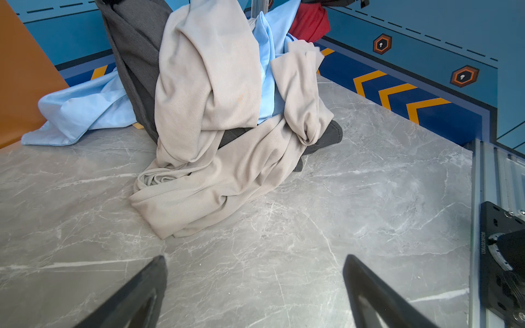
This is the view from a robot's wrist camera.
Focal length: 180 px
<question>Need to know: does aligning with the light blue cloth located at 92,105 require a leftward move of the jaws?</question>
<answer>yes</answer>
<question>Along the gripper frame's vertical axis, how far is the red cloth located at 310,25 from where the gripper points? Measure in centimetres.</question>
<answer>Go 14.9 cm up.</answer>
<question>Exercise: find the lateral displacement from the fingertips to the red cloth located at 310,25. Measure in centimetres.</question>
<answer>I'd say 11.1 cm to the right.</answer>
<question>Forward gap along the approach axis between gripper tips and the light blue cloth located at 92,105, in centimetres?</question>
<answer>Approx. 25.6 cm.</answer>
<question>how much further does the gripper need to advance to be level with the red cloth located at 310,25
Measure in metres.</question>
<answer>0.373 m or so.</answer>
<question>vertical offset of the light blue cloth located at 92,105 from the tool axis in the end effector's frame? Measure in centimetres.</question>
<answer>Shift 2.8 cm up.</answer>
